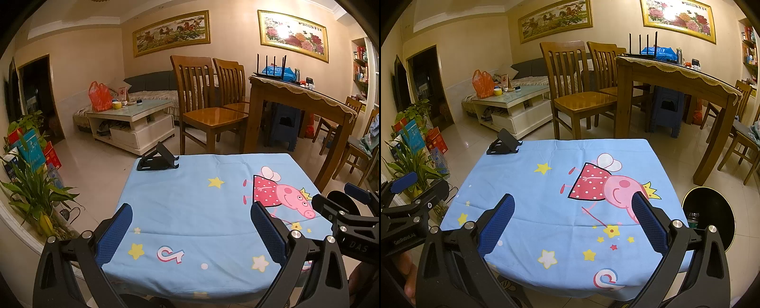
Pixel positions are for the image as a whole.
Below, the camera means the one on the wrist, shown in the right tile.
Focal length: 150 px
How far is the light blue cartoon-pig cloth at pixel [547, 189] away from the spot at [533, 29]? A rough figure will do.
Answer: 11 feet
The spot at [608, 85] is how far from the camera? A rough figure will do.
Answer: 5 feet
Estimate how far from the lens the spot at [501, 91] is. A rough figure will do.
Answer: 5 feet
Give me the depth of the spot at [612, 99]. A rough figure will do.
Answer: 3 feet
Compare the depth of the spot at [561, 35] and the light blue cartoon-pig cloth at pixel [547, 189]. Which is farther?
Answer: the spot at [561, 35]
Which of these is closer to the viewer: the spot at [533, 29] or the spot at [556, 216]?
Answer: the spot at [556, 216]
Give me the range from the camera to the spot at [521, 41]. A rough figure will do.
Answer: 8 feet
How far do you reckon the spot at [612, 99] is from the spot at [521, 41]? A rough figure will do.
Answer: 10 feet
